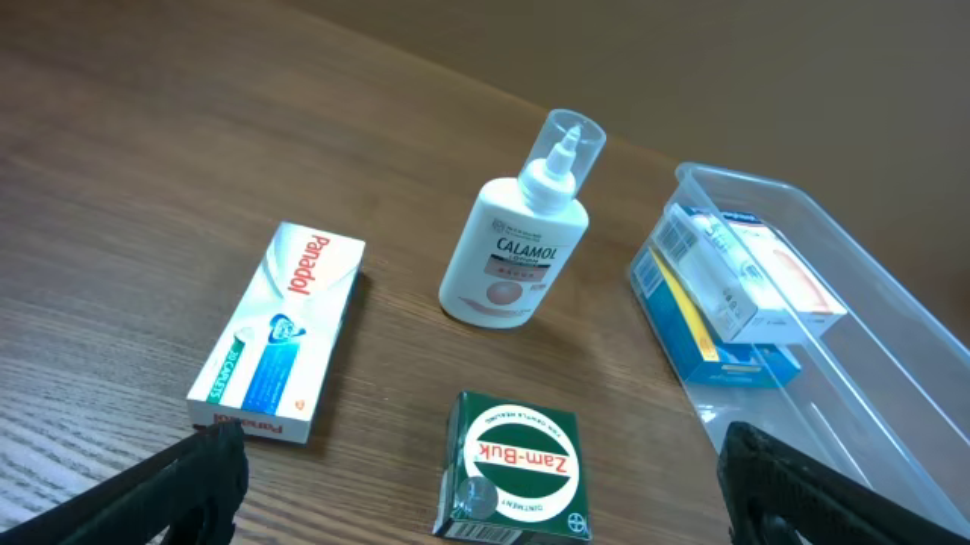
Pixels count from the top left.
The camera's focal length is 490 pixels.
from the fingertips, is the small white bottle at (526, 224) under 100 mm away no
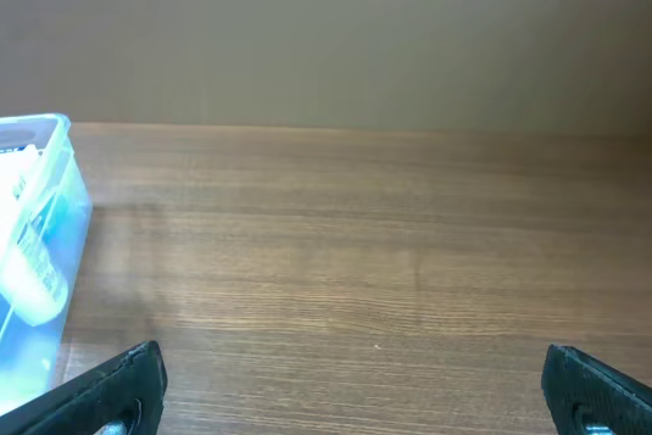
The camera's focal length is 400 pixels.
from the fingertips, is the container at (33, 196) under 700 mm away yes
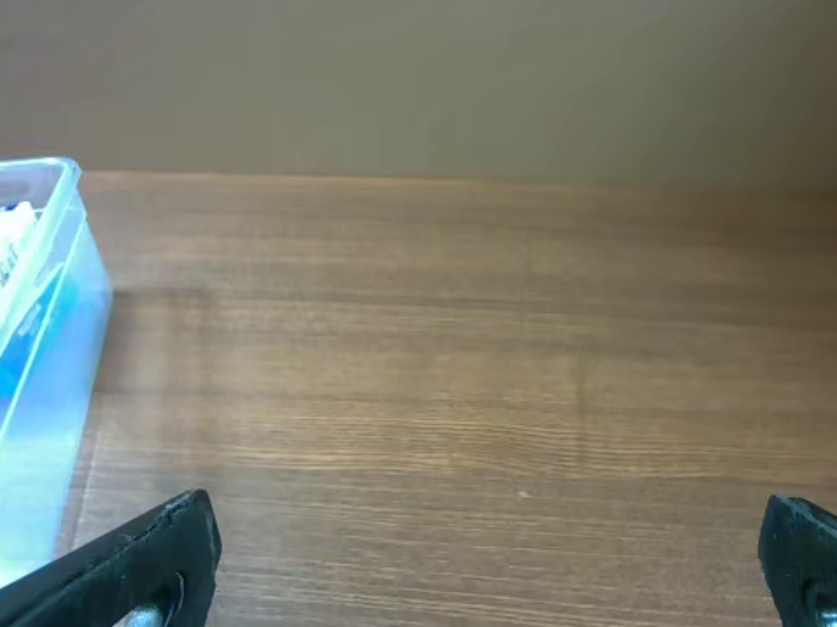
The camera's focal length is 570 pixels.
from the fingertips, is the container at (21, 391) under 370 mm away yes
